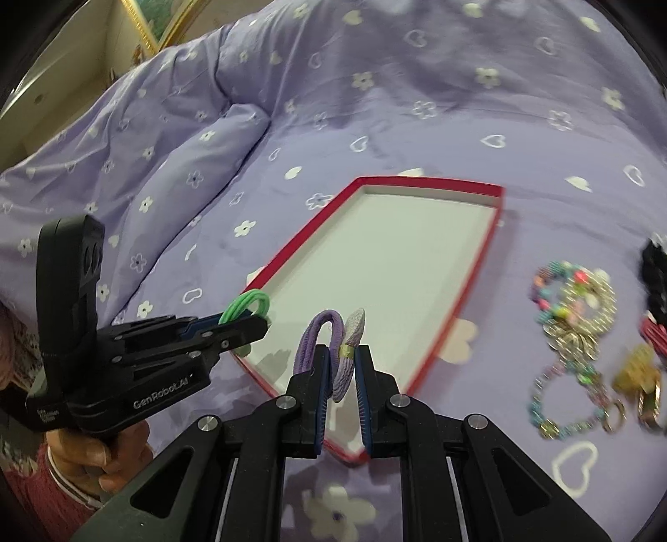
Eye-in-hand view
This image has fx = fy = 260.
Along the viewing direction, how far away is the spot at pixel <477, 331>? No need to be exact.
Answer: The depth of the spot at pixel <477, 331> is 17 centimeters.
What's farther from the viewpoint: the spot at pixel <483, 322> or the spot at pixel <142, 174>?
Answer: Of the spot at pixel <483, 322> and the spot at pixel <142, 174>, the more remote from the camera is the spot at pixel <142, 174>.
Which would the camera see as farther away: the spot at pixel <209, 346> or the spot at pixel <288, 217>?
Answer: In this photo, of the spot at pixel <209, 346> and the spot at pixel <288, 217>, the more distant one is the spot at pixel <288, 217>.
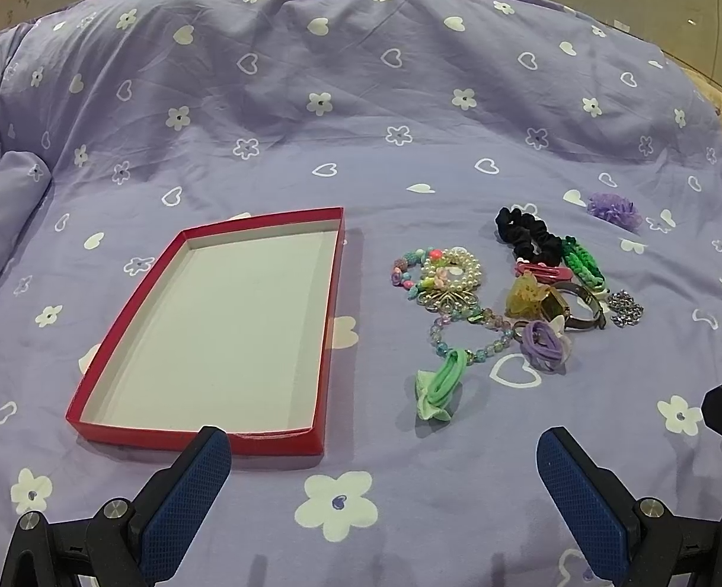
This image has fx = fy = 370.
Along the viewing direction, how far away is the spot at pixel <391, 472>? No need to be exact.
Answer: The depth of the spot at pixel <391, 472> is 18 centimeters.
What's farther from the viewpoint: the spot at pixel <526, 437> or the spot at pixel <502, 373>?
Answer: Of the spot at pixel <526, 437> and the spot at pixel <502, 373>, the more remote from the camera is the spot at pixel <502, 373>.
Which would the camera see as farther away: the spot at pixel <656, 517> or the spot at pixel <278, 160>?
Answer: In this photo, of the spot at pixel <656, 517> and the spot at pixel <278, 160>, the more distant one is the spot at pixel <278, 160>.
